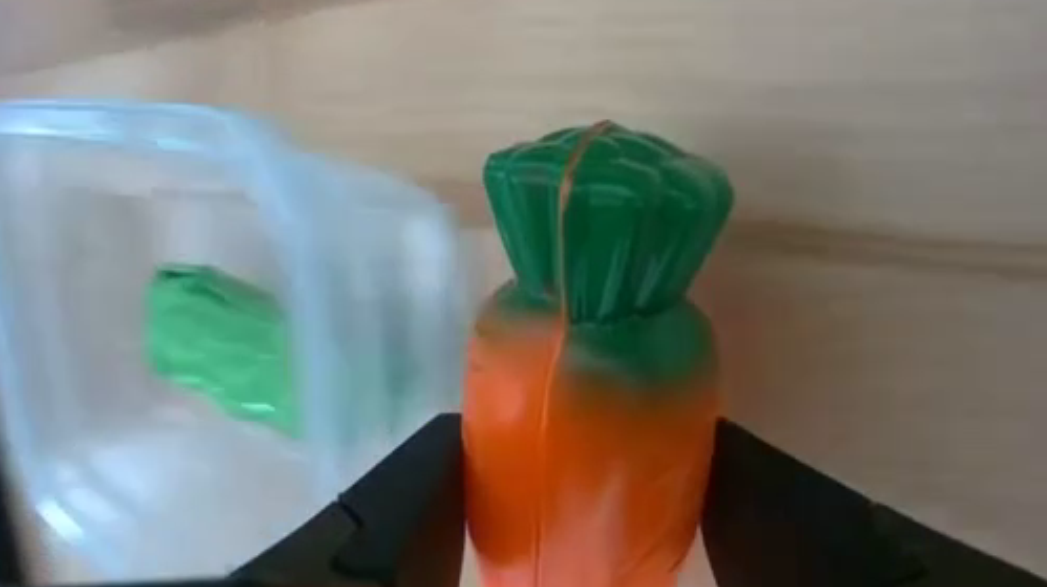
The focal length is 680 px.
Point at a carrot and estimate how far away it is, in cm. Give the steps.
Location: (590, 414)
Edge pixels: (466, 404), (713, 425)
Size in pixels = √((713 - 466)² + (425 - 404)²) = 248 px
True size ≈ 3.1 cm
Distance = focal length · true size / size in pixels = 680 · 3.1 / 248 = 8.5 cm
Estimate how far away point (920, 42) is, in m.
0.088
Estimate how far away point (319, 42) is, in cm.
16.4
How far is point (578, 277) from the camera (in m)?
0.078
